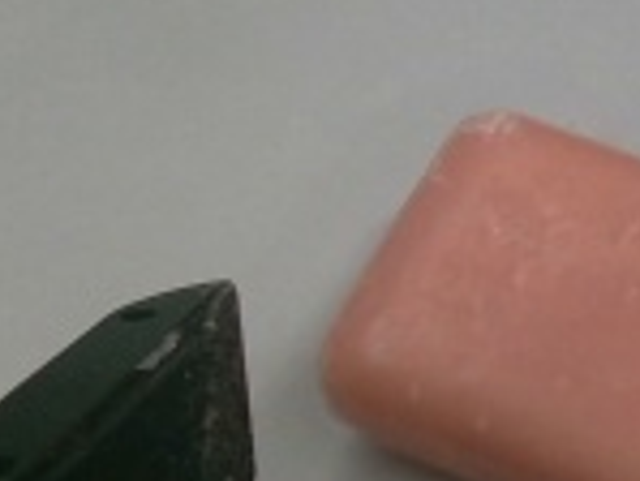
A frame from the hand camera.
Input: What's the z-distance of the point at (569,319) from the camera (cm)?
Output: Around 12.2cm.
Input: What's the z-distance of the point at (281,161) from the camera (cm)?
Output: Around 18.2cm.
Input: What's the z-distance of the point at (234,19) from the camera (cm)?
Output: Around 20.4cm.
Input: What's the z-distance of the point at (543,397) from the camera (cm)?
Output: Around 11.8cm.
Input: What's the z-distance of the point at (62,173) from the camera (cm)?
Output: Around 18.9cm.
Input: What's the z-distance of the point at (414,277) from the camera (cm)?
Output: Around 13.0cm.
